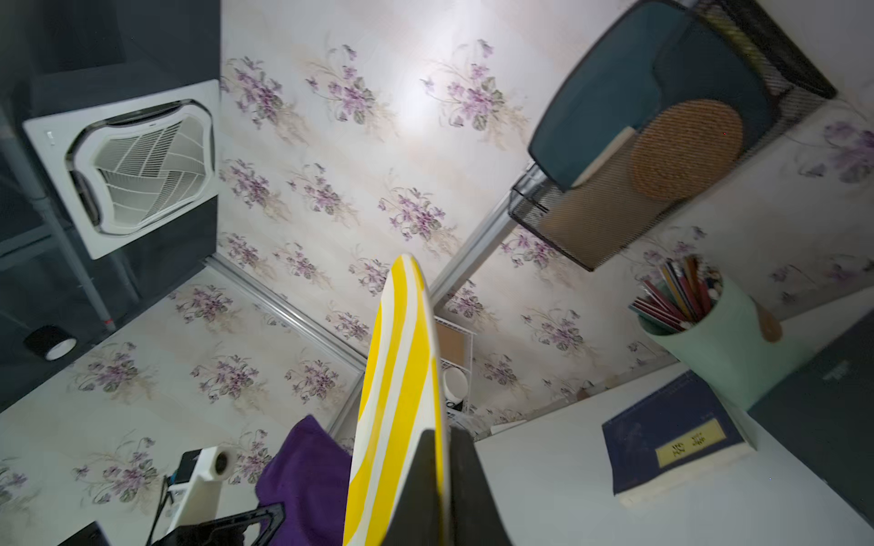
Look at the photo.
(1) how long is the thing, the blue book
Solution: 180 millimeters
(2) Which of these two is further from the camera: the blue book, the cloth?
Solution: The blue book
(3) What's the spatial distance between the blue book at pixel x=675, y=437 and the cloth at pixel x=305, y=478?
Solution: 493 millimeters
